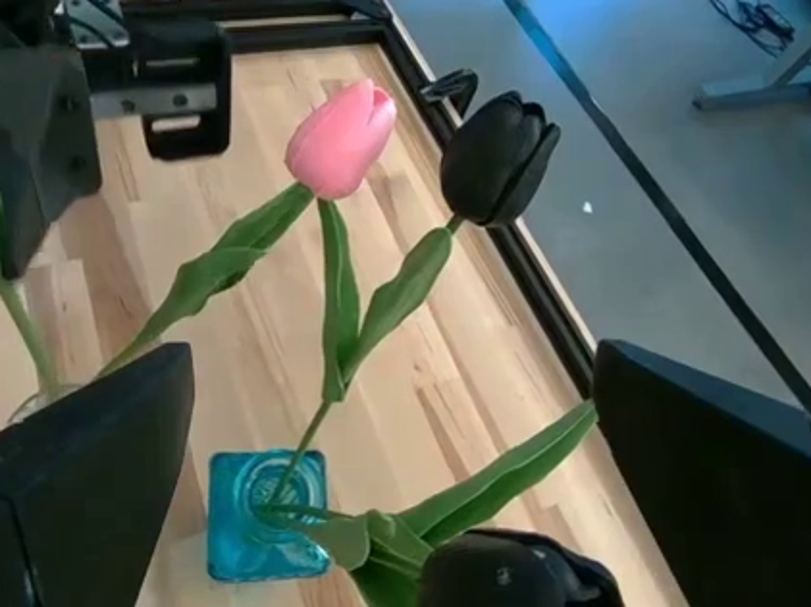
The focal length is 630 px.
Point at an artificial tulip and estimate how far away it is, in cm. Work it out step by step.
Position in the image: (499, 147)
Endpoints: (466, 218), (524, 102)
Size in the image = √((524 − 466)² + (218 − 102)²) = 130 px
True size ≈ 4.4 cm
Depth = focal length × true size / size in the image = 630 × 4.4 / 130 = 21.3 cm
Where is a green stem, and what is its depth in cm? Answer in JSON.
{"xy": [320, 417], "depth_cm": 29.6}
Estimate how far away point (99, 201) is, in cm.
53.2
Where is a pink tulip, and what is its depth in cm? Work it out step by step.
Position in the image: (338, 143)
Endpoints: (307, 184), (380, 89)
Size in the image = √((380 − 307)² + (184 − 89)²) = 120 px
True size ≈ 4.3 cm
Depth = focal length × true size / size in the image = 630 × 4.3 / 120 = 22.6 cm
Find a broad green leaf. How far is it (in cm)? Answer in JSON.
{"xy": [461, 507], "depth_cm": 22.5}
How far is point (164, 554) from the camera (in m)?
0.398
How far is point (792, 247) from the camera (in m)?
1.996
